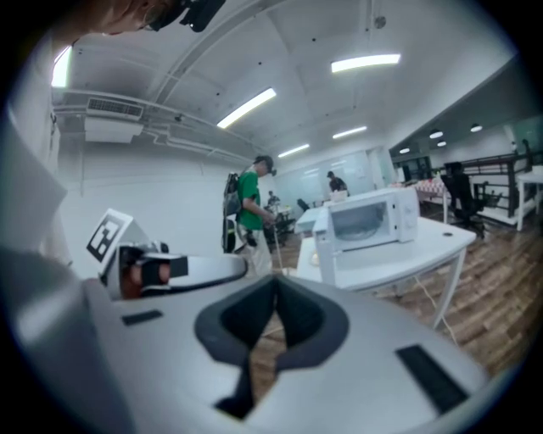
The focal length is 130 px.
(1) Find the microwave and give the pixel.
Solution: (373, 219)
